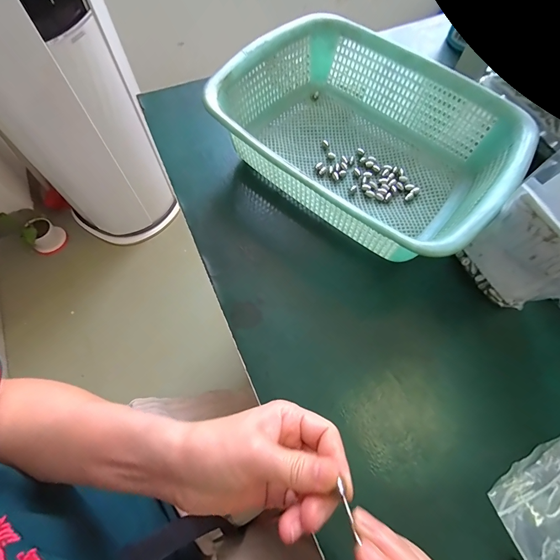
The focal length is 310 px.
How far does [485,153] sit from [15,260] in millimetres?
1435

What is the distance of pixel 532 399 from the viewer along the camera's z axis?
292 mm

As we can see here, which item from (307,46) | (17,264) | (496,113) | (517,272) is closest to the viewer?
(517,272)

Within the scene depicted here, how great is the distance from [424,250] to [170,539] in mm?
347

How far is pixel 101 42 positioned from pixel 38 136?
0.445 metres

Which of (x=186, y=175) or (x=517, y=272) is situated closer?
(x=517, y=272)

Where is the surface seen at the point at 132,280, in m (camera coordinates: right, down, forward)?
(-0.543, 0.001, 1.153)

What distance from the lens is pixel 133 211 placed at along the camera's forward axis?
1.184 metres

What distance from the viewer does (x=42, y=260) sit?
116.1 cm

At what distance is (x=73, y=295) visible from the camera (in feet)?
3.671

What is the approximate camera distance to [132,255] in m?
1.201

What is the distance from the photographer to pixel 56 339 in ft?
3.422

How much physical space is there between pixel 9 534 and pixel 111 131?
1025 mm

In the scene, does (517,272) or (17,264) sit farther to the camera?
(17,264)

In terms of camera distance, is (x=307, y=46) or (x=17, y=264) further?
(x=17, y=264)

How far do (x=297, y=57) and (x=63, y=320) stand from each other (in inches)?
43.85

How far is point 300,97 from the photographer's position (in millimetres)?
416

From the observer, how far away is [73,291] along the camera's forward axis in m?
1.125

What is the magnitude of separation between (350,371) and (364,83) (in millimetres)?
365

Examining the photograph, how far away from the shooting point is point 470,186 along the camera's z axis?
1.151ft

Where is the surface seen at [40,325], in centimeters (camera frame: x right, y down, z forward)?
(-81.2, 15.2, 106.1)

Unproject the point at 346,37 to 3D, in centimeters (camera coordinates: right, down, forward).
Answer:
(8.0, -29.1, 37.7)

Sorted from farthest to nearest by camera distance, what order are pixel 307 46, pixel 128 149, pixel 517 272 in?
pixel 128 149
pixel 307 46
pixel 517 272
